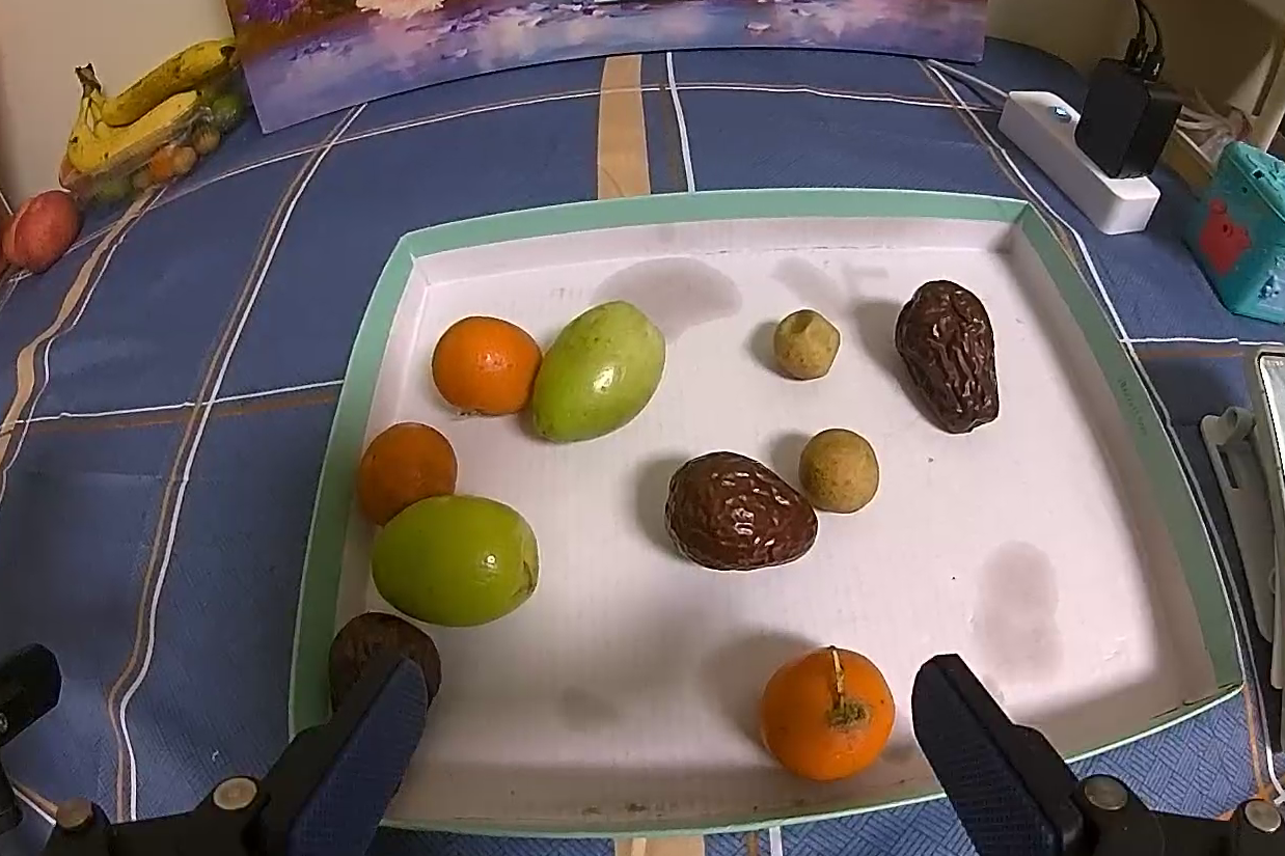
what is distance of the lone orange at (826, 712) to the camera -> Close to 0.147 m.
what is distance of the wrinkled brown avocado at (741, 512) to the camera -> Close to 0.174 m.
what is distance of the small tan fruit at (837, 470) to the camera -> Close to 0.186 m.
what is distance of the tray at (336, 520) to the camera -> Close to 0.190 m.
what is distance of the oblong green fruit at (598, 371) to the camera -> Close to 0.196 m.
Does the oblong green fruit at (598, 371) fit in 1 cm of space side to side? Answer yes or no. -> no
